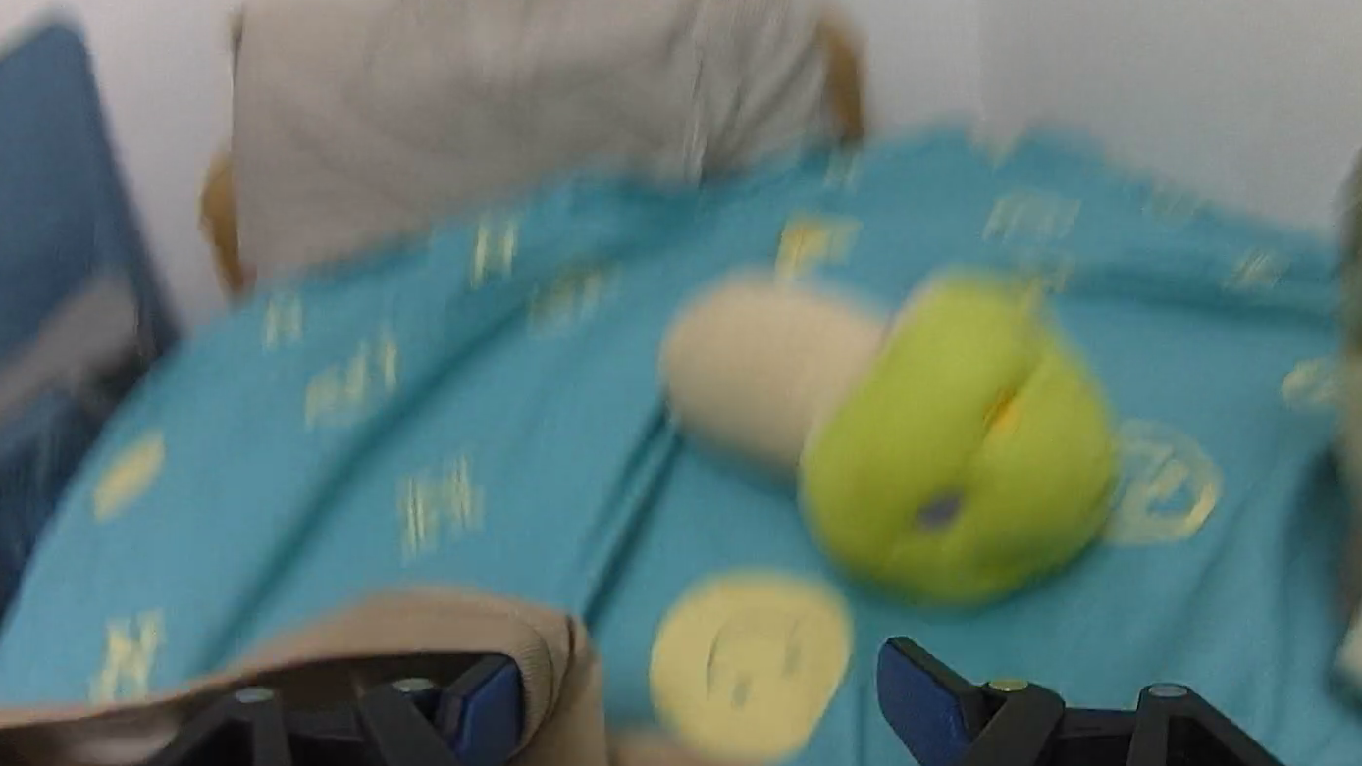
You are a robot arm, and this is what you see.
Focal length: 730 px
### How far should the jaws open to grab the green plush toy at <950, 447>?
Approximately 9.0cm.

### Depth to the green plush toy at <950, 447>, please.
That's 21.4cm.

